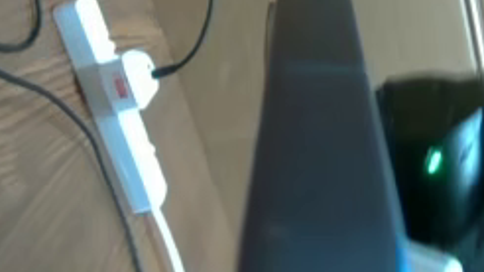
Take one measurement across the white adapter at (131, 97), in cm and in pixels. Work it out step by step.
Physical size ≈ 6.4 cm
Endpoints: (93, 113), (158, 87)
Size in the image = √((158 - 93)² + (113 - 87)²) = 70 px
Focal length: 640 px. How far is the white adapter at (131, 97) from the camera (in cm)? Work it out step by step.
Depth = focal length · physical size / size in the image = 640 · 6.4 / 70 = 58.5 cm
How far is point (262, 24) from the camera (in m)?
0.931
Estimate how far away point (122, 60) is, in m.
0.560
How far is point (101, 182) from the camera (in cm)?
56.4
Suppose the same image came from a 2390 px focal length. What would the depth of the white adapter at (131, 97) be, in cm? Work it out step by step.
Depth = focal length · physical size / size in the image = 2390 · 6.4 / 70 = 218.5 cm
